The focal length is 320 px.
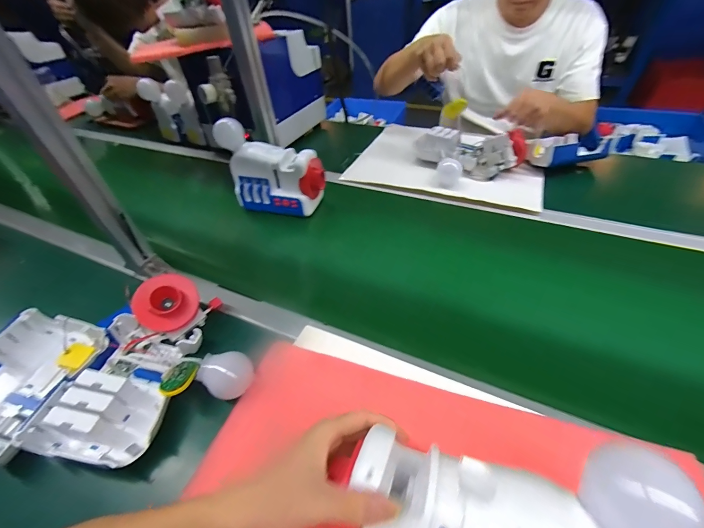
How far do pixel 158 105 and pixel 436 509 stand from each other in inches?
42.89

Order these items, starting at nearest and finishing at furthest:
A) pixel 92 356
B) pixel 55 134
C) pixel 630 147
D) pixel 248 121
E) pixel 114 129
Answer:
pixel 55 134 < pixel 92 356 < pixel 248 121 < pixel 114 129 < pixel 630 147

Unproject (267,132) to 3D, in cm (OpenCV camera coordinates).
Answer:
(-21.1, -32.9, 78.1)

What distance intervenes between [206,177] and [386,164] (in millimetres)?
626

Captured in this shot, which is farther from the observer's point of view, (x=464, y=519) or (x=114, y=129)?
(x=114, y=129)

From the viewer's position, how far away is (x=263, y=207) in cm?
71.2

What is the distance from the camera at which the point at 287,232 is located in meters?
0.816

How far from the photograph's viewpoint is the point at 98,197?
1.485 feet

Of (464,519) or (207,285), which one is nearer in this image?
(464,519)

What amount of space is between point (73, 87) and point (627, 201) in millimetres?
2381

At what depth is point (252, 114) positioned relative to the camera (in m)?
0.753

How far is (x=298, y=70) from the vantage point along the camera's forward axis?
861mm

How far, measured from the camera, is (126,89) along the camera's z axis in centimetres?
92.3

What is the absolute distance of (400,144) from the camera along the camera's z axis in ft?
2.694

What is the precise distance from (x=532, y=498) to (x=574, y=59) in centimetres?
100.0

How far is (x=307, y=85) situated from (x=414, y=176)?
0.421 m

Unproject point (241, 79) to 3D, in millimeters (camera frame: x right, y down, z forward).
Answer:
(-246, -409, 694)

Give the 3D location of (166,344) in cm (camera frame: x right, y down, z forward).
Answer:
(-29.0, 12.6, 49.1)

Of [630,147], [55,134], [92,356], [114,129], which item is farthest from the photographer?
[630,147]

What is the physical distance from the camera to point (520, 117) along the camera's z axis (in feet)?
2.319

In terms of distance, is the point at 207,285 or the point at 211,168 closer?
the point at 207,285

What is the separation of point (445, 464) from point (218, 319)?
424mm

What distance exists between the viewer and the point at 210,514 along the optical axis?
0.810 feet
